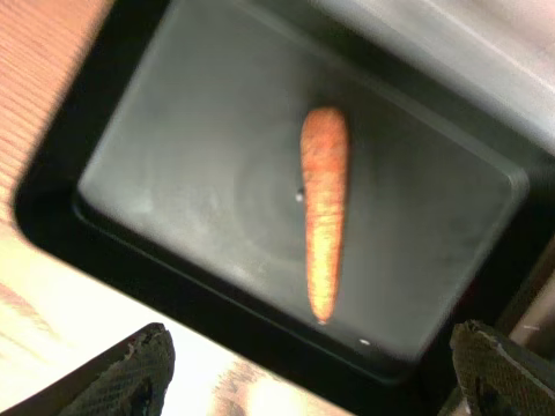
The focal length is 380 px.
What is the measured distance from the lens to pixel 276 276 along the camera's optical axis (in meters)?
0.245

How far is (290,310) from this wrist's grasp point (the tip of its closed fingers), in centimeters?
15.6

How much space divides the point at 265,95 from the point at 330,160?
2.38 inches

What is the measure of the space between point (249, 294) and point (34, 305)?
0.141 m

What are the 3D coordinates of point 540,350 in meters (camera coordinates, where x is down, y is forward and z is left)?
(0.099, 0.243, -0.182)

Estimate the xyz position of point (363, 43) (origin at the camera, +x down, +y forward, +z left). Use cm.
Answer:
(-9.0, 20.1, -4.7)

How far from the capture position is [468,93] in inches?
7.39

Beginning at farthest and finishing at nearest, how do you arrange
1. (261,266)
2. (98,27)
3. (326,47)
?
(261,266), (326,47), (98,27)

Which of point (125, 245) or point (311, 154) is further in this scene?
point (125, 245)

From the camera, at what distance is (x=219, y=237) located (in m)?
0.243

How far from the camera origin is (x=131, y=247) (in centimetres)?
24.7

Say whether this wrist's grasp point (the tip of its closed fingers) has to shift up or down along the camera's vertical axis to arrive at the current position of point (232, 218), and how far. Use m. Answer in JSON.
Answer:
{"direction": "up", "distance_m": 0.027}

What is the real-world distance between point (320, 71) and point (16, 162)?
197 mm

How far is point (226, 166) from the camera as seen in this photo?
0.238m

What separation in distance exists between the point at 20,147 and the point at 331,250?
20.3 centimetres

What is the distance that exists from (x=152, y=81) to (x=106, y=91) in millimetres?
26

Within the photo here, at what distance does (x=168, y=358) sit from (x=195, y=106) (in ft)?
0.562

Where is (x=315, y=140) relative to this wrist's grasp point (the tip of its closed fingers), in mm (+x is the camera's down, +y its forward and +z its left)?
(-72, 115, -14)

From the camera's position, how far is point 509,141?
20.7 centimetres

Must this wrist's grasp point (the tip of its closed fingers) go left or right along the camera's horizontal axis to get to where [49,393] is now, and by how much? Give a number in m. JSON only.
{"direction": "left", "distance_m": 0.044}

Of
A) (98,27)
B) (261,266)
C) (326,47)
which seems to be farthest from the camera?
(261,266)

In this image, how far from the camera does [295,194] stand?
9.36 inches

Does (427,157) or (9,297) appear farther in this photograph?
(9,297)

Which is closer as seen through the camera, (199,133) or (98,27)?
(98,27)

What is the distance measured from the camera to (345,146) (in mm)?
212

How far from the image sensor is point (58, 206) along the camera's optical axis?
0.236 meters

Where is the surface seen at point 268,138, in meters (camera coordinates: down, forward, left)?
(-0.043, 0.235, 0.005)
